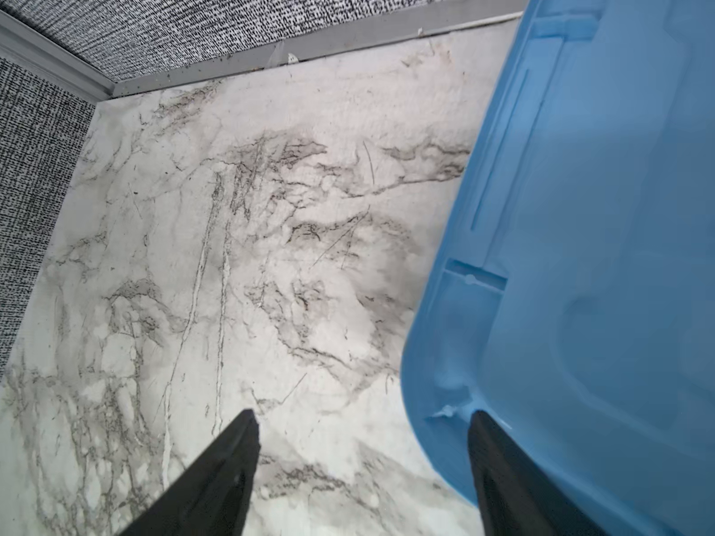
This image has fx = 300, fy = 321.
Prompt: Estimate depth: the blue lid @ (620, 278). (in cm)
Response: approximately 10.0 centimeters

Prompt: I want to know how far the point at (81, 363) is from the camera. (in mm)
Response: approximately 297 millimeters

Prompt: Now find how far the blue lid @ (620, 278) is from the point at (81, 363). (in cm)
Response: approximately 41.3 centimeters

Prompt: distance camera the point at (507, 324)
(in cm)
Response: approximately 11.5 centimeters

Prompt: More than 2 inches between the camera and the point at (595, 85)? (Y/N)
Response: Y

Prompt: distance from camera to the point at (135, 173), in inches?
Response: approximately 12.5 inches

